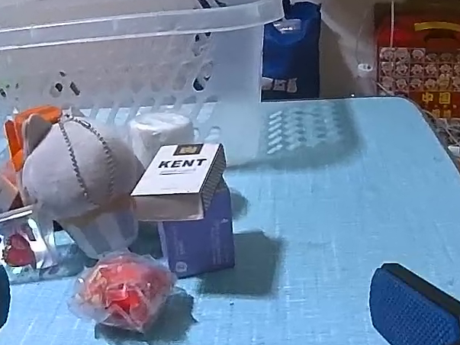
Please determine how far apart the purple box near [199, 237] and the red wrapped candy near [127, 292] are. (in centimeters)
5.9 cm.
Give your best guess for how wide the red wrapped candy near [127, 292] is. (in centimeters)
4.6 cm.
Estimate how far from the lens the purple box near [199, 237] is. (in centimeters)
30.8 cm.
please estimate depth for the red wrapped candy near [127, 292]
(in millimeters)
266 mm.
